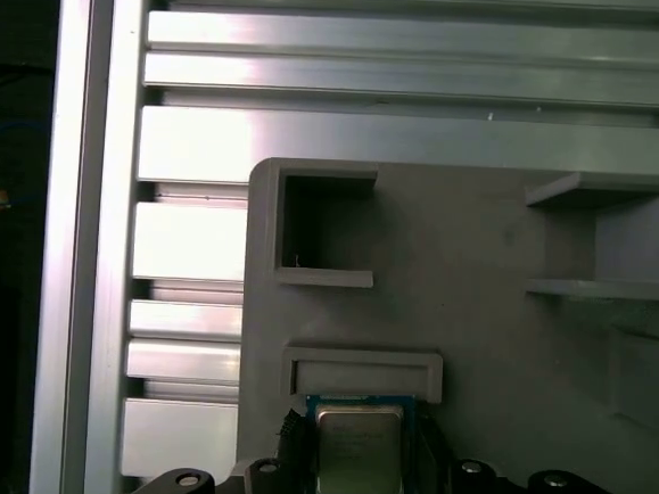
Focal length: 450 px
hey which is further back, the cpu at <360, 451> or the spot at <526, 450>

The spot at <526, 450>.

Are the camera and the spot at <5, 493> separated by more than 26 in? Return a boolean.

True

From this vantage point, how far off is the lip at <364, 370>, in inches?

6.4 in.

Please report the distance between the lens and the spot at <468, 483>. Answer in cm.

10.3 cm.

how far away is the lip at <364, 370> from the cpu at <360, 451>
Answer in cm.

2.9 cm.

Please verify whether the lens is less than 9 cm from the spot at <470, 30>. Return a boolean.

False

